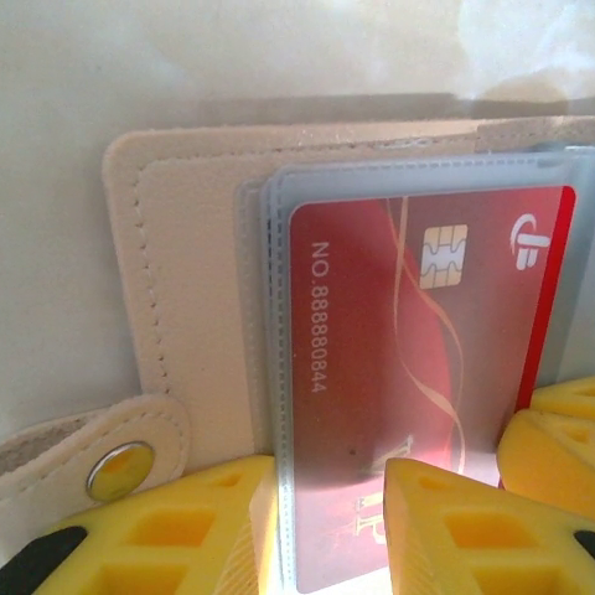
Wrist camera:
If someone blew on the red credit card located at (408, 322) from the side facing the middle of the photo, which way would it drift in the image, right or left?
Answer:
Right
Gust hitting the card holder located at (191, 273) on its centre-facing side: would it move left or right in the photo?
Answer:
Left
